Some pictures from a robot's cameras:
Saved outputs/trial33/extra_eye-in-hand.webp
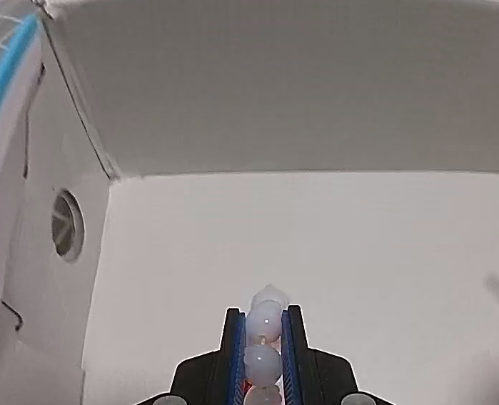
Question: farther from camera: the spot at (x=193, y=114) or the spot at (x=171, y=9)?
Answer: The spot at (x=193, y=114)

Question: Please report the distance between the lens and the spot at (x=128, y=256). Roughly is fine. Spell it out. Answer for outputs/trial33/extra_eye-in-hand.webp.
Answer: Twenty-three centimetres

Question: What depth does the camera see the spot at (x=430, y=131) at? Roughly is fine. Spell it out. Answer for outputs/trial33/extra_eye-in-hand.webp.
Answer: Twenty-two centimetres

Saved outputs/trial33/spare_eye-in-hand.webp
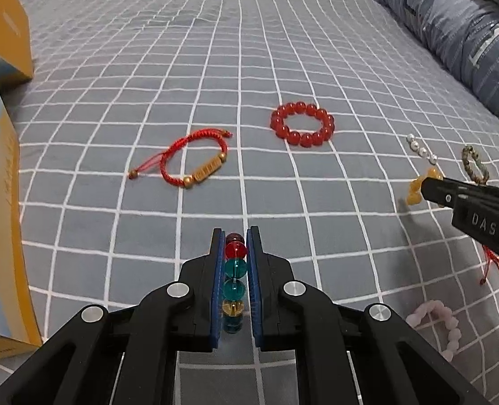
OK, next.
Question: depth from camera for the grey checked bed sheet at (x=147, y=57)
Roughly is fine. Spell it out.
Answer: Thirty-six centimetres

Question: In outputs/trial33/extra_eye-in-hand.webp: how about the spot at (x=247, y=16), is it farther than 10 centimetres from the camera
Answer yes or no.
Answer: Yes

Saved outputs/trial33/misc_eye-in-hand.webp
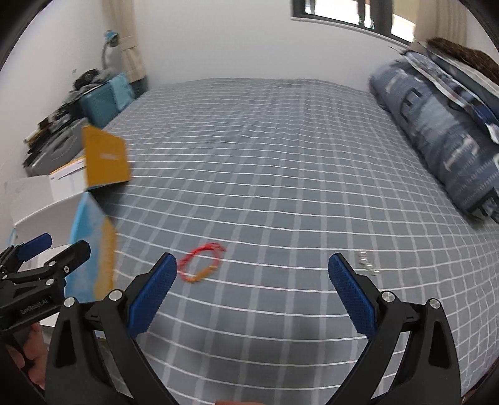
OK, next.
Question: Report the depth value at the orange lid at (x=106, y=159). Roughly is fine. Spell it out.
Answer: Thirty-one centimetres

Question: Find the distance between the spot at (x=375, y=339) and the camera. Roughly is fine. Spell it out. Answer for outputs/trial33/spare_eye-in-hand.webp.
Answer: Six centimetres

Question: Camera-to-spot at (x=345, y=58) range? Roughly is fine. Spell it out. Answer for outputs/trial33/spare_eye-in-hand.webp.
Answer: Forty-six centimetres

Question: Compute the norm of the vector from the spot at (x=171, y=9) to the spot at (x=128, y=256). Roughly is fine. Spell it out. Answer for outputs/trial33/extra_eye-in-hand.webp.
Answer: Thirteen centimetres

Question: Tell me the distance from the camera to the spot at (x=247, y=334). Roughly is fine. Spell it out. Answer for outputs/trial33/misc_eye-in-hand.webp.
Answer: Twenty-one centimetres

